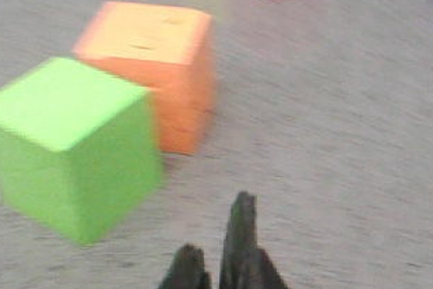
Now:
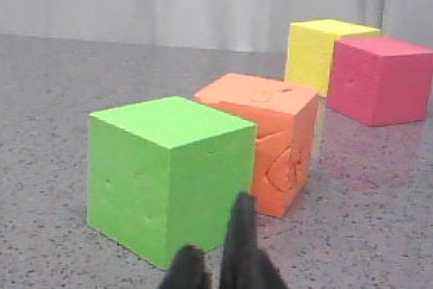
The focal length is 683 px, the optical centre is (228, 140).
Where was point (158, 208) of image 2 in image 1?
[68, 198]
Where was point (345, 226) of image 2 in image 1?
[253, 151]
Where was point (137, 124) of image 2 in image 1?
[28, 119]
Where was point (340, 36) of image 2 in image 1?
out of view
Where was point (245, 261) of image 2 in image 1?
on the gripper
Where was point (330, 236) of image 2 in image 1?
[239, 167]
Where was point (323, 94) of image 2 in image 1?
out of view
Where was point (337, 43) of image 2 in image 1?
out of view
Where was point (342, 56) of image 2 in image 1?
out of view
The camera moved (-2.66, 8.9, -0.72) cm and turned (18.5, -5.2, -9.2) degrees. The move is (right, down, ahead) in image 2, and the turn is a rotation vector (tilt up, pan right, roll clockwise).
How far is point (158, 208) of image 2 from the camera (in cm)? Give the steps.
In image 1: (68, 198)
Lens distortion: small
Corrected for the turn = (68, 198) rotated by (-18.5, 5.2, 9.2) degrees = (97, 407)
Shift in y = 407 − 208 = 199 px
Pixels from centre = 407 − 140 = 267 px
Depth = (focal length × move down − pixels from centre × move ahead) / shift = (683 × 8.9 − 267 × (-0.72)) / 199 = (6078.7 − (-192.24)) / 199 = 6270.94 / 199 = 31.5 cm
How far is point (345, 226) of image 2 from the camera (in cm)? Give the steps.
In image 1: (253, 151)
Lens distortion: small
Corrected for the turn = (253, 151) rotated by (-18.5, 5.2, 9.2) degrees = (298, 390)
Shift in y = 390 − 226 = 164 px
Pixels from centre = 390 − 140 = 250 px
Depth = (focal length × move down − pixels from centre × move ahead) / shift = (683 × 8.9 − 250 × (-0.72)) / 164 = (6078.7 − (-180)) / 164 = 6258.7 / 164 = 38.2 cm
